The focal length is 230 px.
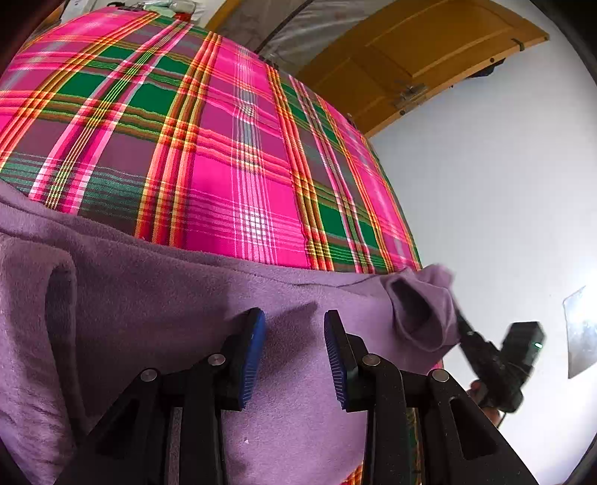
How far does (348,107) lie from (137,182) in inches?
46.79

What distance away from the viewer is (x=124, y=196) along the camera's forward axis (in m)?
0.098

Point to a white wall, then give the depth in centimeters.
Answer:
(485, 186), 74.4 centimeters

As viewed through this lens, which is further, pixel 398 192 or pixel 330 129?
pixel 398 192

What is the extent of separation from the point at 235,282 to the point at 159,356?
5.3 cm

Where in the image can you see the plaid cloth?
[223,148]

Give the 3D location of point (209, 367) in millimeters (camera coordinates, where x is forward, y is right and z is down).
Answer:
(68, -31, 43)

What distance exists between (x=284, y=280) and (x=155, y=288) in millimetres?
77

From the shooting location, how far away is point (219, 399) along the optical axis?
60 mm

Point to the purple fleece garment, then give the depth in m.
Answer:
[156, 298], 0.081 m

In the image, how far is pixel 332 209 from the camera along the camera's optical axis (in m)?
0.241

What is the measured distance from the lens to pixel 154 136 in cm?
12.4

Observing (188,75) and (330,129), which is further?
(330,129)

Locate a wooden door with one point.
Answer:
(410,55)

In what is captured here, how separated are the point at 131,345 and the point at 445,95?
1.443 metres

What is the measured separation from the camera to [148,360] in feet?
0.235

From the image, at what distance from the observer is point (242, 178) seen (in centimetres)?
16.7

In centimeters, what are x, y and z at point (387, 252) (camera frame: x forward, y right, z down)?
(30.2, 12.3, 1.2)

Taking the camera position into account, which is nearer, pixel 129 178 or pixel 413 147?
pixel 129 178

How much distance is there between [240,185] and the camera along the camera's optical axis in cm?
16.2

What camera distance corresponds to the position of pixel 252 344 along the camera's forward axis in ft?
0.282
